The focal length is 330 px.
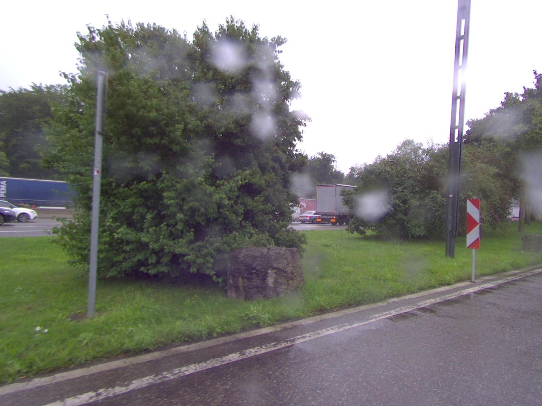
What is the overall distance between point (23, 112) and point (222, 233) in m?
92.4

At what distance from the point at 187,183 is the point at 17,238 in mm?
10174

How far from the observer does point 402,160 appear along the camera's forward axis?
14.0 m

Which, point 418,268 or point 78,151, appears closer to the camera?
point 78,151

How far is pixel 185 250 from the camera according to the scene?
17.2 feet

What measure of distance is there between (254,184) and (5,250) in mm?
9108

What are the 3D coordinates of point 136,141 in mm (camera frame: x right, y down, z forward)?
(-2099, -924, 5236)

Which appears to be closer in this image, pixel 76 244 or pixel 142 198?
pixel 76 244

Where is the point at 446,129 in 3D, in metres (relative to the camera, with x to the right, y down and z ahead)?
(3.70, -1.48, 7.01)

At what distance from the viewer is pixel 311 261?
26.7ft

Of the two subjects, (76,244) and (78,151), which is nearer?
(76,244)

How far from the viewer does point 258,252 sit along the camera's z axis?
16.4 feet

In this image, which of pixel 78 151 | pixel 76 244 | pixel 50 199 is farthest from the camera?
pixel 50 199

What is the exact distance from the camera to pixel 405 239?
1356 centimetres

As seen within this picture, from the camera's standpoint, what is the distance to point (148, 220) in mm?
5487

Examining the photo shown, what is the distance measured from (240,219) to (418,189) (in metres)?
10.9

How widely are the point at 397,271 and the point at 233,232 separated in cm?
360

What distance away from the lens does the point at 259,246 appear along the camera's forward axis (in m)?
5.56

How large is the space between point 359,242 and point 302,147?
553 cm

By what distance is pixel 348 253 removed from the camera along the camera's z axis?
366 inches

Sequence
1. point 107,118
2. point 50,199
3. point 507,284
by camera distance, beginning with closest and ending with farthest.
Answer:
point 107,118, point 507,284, point 50,199

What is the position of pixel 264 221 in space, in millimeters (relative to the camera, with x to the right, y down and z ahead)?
(-128, 341, 6259)

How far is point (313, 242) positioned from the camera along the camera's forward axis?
11383mm
